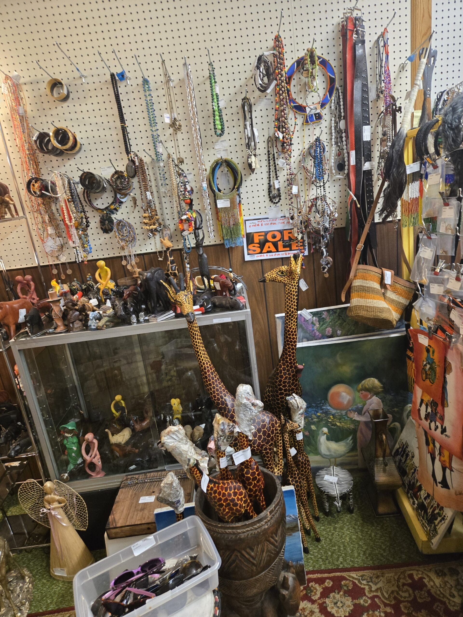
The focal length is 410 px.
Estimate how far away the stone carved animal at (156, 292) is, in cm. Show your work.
Edges: (152, 267), (165, 310)
Physical size ≈ 18.7 cm
Apparent size = √((165 - 152)² + (310 - 267)²) = 45 px
Depth = focal length · physical size / apparent size = 410 · 18.7 / 45 = 170.4 cm
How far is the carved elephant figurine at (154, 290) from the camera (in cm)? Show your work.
Edges: (152, 267), (165, 310)
Physical size ≈ 18.7 cm
Apparent size = √((165 - 152)² + (310 - 267)²) = 45 px
Depth = focal length · physical size / apparent size = 410 · 18.7 / 45 = 170.4 cm
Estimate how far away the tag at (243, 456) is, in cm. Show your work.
Edges: (233, 460), (251, 452)
Physical size ≈ 5.6 cm
Apparent size = √((251 - 233)² + (460 - 452)²) = 20 px
Depth = focal length · physical size / apparent size = 410 · 5.6 / 20 = 114.8 cm
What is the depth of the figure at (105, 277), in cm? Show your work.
Edges: (99, 260), (102, 299)
Physical size ≈ 17.2 cm
Apparent size = √((102 - 99)² + (299 - 260)²) = 39 px
Depth = focal length · physical size / apparent size = 410 · 17.2 / 39 = 180.8 cm
